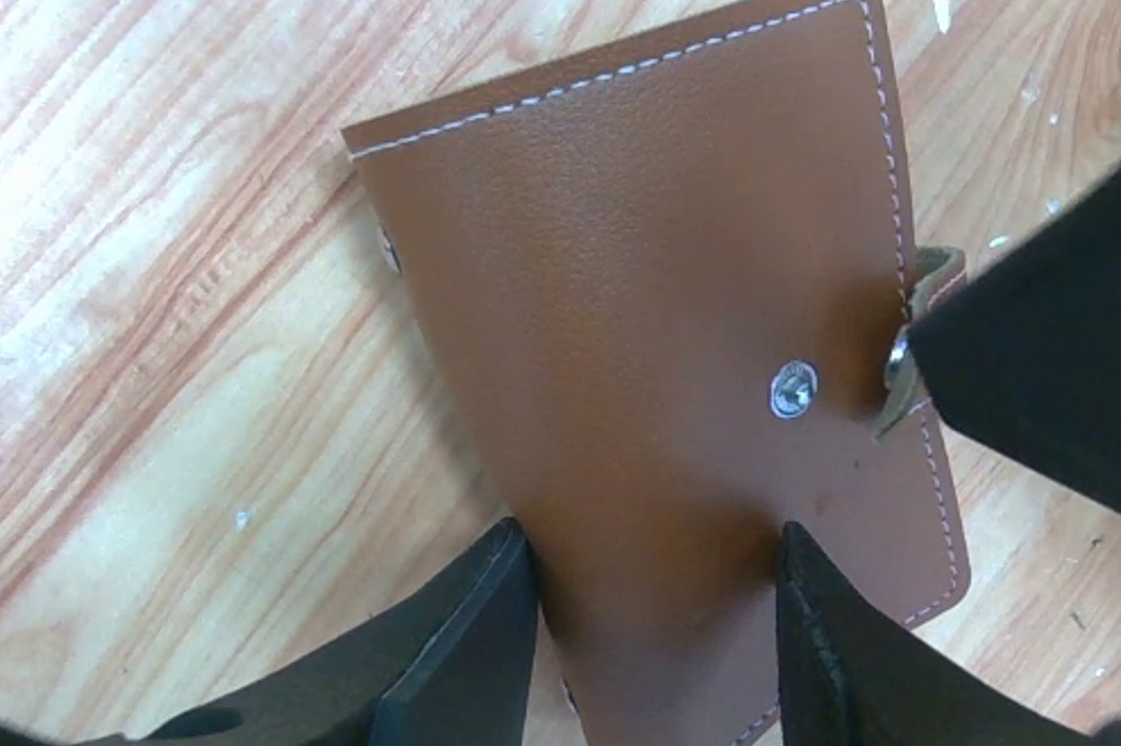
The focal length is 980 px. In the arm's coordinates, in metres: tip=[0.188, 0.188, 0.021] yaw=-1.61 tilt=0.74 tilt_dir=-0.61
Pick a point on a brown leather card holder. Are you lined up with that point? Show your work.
Brown leather card holder: at (638, 200)
Where the gripper would land, going straight down: (649, 543)
Offset right in the image ≈ -0.008 m
Offset up in the image ≈ 0.053 m
Image right, in the arm's axes = (cos(yaw), sin(yaw)) = (cos(-1.61), sin(-1.61)) = (-0.039, -0.999)
Image up, in the arm's axes = (-sin(yaw), cos(yaw)) = (0.999, -0.039)
Move = offset right * image right + offset up * image up = -0.008 * (-0.039, -0.999) + 0.053 * (0.999, -0.039) = (0.053, 0.006) m
Goal = tip + move = (0.188, 0.188) + (0.053, 0.006) = (0.241, 0.194) m
Distance to move = sqrt(0.053^2 + 0.006^2) = 0.053 m
Lined up (within 0.02 m)? 0.053 >= 0.02, so no
